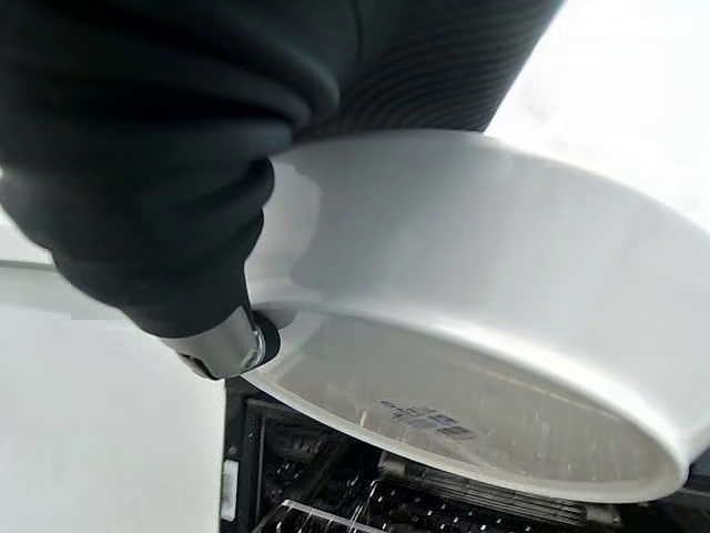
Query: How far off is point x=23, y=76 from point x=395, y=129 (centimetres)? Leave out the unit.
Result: 7.1
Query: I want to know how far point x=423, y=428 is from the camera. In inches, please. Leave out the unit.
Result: 9.8
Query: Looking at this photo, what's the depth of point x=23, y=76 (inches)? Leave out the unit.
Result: 1.5
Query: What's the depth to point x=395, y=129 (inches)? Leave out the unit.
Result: 3.4
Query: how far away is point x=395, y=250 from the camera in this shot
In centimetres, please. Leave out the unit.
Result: 8.4
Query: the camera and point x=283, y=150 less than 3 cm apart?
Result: Nope.
